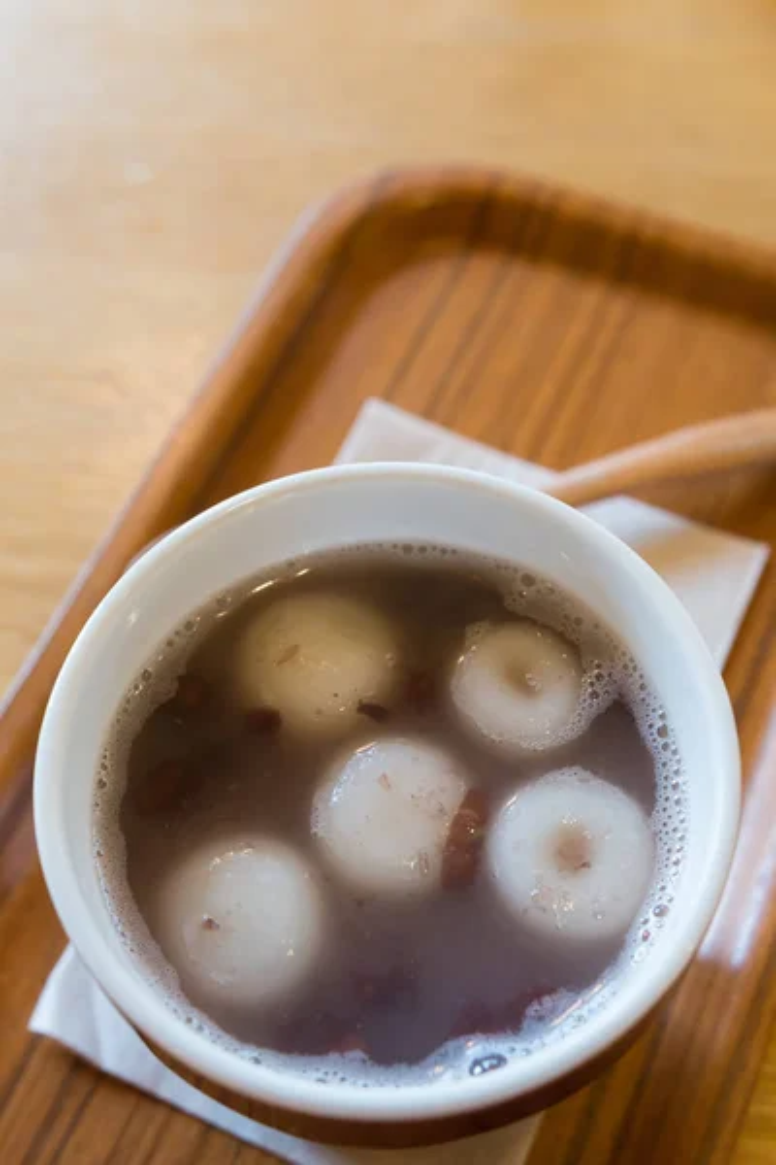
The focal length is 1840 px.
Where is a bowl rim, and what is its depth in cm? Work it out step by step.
Pixel: (402, 1092)
Edges: (64, 923), (734, 736)
Size in the image = sqrt((734 - 64)^2 + (923 - 736)^2) = 696 px
Real size ≈ 10.7 cm
Depth = focal length * real size / size in the image = 1840 * 10.7 / 696 = 28.3 cm
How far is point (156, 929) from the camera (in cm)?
31.4
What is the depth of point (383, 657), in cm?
35.1
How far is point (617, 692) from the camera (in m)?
0.337
